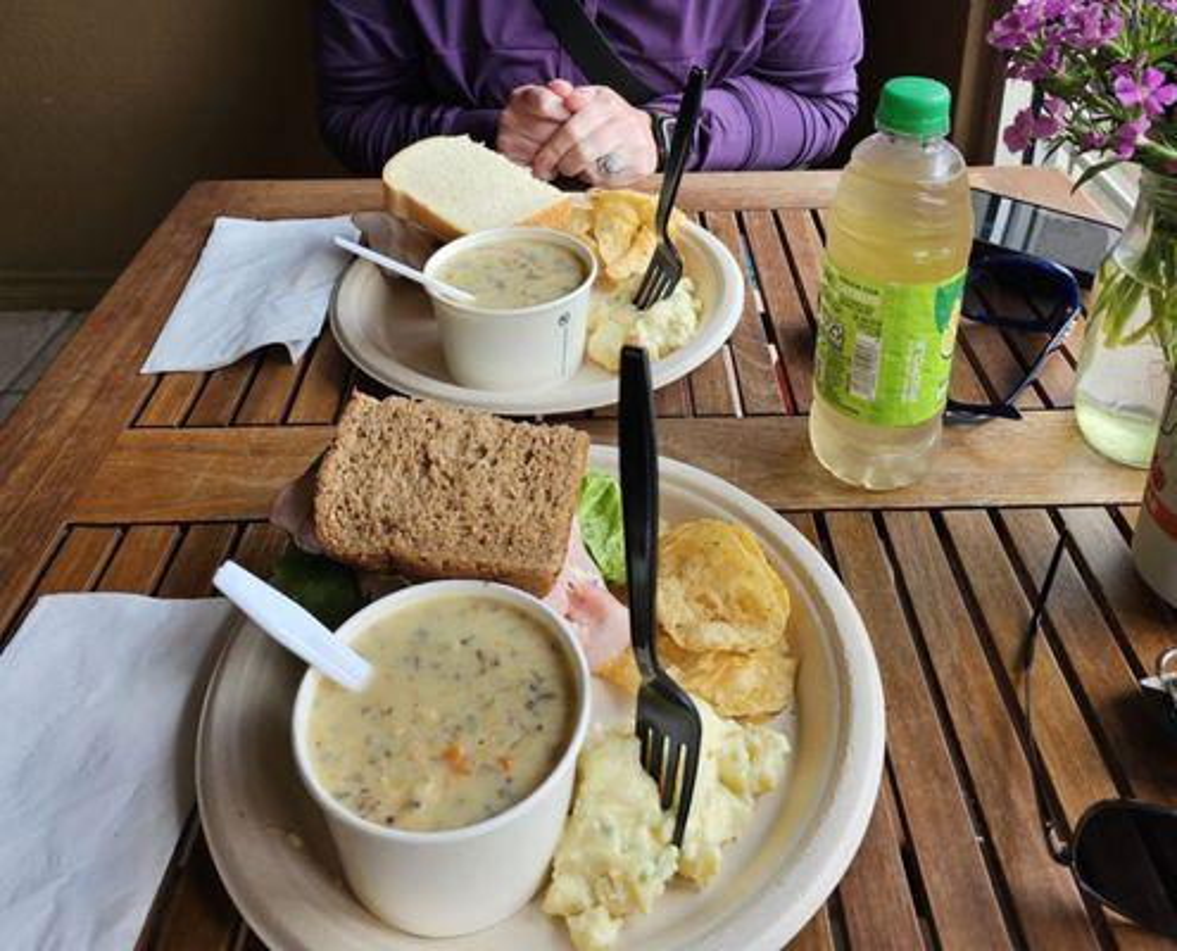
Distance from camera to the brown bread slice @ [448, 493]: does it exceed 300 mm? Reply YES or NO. YES.
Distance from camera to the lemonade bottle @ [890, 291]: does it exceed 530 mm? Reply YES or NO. YES.
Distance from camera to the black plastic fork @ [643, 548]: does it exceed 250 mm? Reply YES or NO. YES.
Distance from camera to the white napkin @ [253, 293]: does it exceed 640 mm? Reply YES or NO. YES.
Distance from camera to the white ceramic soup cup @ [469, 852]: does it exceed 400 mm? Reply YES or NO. YES.
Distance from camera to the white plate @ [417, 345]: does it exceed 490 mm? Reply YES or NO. YES.
